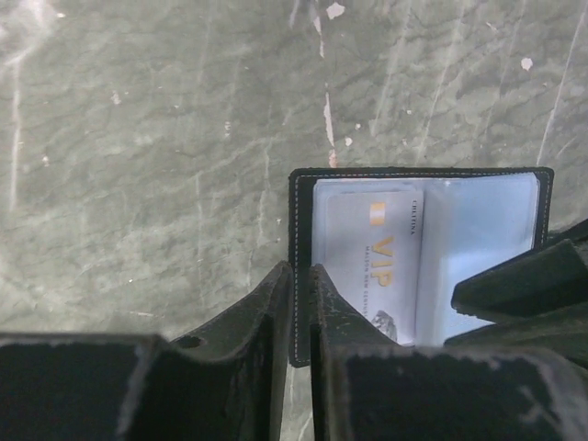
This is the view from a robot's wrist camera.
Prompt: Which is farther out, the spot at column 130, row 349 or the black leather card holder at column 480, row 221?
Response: The black leather card holder at column 480, row 221.

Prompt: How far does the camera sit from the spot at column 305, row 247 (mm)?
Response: Roughly 196 millimeters.

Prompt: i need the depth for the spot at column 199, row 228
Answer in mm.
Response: Roughly 189 millimeters.

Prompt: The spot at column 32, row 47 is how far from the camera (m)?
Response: Roughly 0.161 meters.

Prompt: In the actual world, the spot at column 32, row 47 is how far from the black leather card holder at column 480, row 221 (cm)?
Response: Roughly 22.1 centimeters.

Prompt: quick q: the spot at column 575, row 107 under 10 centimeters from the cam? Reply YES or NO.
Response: NO.

